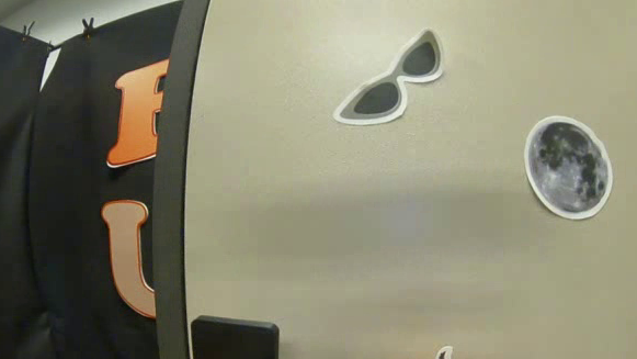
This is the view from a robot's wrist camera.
Along the camera's viewing axis, pixel column 147, row 228 is 66.5cm out.
The distance from the camera to pixel column 94, row 33 is 88.4cm.
Pixel column 11, row 271 lies at roughly 61.5cm from the camera.
